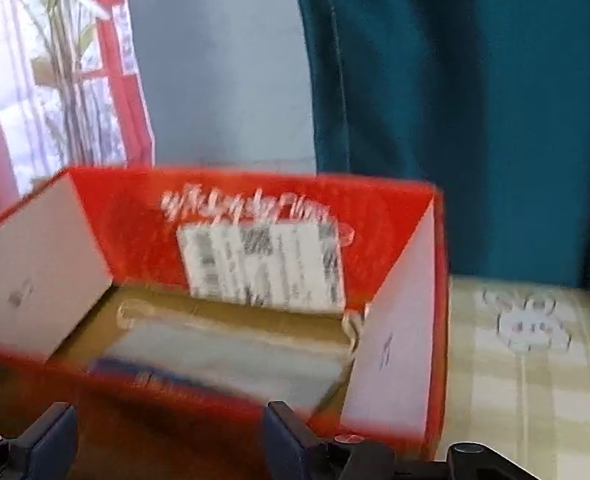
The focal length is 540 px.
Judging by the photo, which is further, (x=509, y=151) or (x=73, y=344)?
(x=509, y=151)

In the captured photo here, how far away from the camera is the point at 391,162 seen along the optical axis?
1.718 ft

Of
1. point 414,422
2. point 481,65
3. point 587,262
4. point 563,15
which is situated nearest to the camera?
point 414,422

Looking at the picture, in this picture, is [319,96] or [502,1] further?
[319,96]

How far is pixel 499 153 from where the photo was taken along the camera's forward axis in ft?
1.53

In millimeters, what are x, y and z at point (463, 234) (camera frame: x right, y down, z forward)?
(168, -7, 527)

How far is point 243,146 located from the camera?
215.9 centimetres

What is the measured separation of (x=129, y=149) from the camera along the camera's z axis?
1.09 meters

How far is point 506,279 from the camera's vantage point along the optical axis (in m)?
0.53

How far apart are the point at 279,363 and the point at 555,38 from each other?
1.098ft

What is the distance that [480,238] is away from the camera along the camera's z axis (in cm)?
52.2

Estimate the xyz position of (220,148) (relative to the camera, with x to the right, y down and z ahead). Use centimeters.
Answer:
(-29.0, -36.5, 216.5)

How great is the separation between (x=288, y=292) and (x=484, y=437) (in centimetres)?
18.9

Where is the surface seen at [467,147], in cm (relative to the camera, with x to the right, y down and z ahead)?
(15.9, -8.4, 48.0)

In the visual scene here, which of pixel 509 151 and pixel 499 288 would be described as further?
pixel 499 288

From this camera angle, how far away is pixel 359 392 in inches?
12.94

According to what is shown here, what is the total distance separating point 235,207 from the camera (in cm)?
41.7

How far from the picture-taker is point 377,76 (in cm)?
48.0

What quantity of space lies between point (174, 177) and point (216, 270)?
0.272ft

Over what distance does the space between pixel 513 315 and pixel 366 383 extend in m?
0.21

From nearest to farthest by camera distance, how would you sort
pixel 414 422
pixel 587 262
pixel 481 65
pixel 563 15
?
pixel 414 422 → pixel 563 15 → pixel 481 65 → pixel 587 262

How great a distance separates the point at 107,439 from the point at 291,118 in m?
1.95

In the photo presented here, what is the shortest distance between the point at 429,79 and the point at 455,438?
0.29 meters
